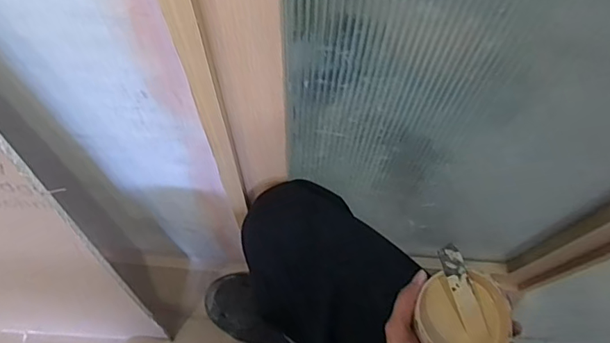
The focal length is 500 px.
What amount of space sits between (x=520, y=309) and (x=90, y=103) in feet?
3.06

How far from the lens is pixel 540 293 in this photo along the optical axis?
40.26 inches

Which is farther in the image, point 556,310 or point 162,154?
point 556,310

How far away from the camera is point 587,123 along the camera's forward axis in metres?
0.57

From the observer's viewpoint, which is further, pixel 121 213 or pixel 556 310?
pixel 556 310

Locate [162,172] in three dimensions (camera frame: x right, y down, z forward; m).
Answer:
(-0.172, 0.001, 0.592)

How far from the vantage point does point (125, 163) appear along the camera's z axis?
1.885 ft

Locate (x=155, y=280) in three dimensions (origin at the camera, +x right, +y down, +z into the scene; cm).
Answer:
(-29.9, 21.8, 99.2)

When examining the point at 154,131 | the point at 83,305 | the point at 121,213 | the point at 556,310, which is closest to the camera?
the point at 154,131

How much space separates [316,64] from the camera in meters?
0.40

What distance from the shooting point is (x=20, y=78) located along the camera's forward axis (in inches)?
16.39

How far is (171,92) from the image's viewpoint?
0.42 meters

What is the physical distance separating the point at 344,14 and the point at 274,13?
2.34 inches

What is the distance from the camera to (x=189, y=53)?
33.4 centimetres

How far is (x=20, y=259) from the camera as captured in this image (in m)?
0.71

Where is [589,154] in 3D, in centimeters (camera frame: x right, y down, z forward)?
(34.8, -2.1, 61.5)

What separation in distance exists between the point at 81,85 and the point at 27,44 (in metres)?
0.06

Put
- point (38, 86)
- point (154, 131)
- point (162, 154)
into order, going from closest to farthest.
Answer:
point (38, 86) → point (154, 131) → point (162, 154)

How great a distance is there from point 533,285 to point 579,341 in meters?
0.13

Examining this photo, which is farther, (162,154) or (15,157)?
(162,154)

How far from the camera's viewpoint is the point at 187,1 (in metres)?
0.29

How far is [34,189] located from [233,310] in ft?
1.84

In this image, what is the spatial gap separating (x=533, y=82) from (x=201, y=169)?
0.40 metres
